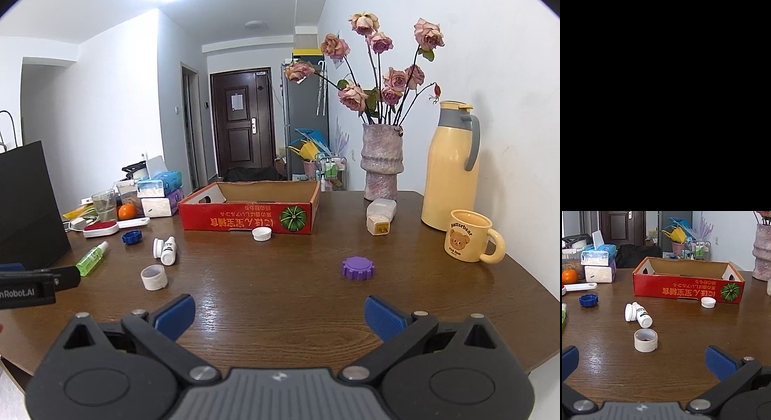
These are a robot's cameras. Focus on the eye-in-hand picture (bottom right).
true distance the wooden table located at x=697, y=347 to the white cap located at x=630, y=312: 17.1 cm
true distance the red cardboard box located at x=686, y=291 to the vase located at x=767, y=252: 44.2 cm
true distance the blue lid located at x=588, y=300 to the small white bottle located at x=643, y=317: 17.9 cm
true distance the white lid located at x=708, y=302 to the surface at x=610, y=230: 476.3 cm
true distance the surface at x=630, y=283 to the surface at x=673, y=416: 66.1 cm
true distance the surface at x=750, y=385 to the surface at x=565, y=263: 76.9 cm
